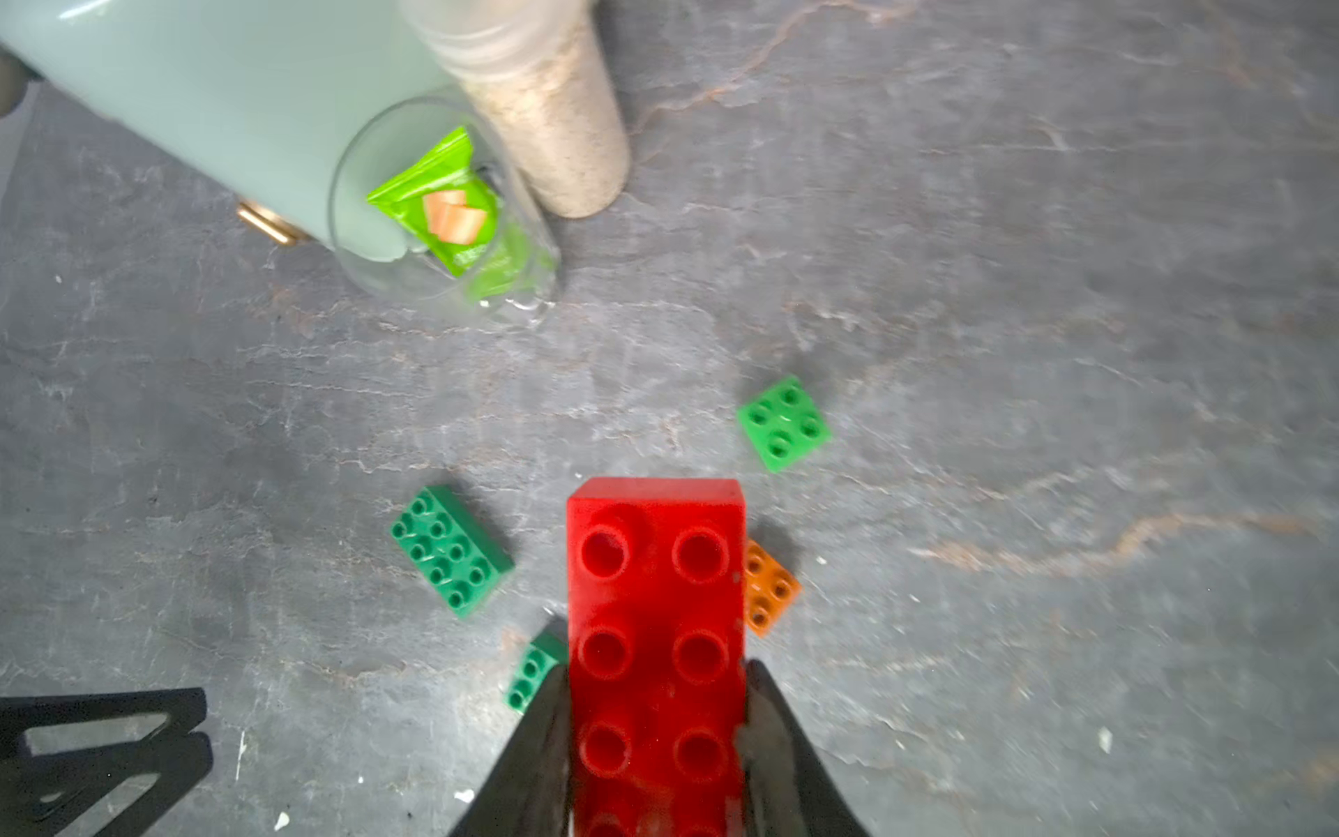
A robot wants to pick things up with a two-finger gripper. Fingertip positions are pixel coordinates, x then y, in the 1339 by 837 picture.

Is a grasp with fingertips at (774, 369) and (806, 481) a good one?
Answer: Yes

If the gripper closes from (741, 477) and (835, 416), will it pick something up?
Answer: Yes

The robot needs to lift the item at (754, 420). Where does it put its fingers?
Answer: [[732, 458], [821, 399]]

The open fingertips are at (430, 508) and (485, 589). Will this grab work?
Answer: No

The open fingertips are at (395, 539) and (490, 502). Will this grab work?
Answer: Yes

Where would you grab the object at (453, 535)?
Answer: [[430, 597], [494, 510]]

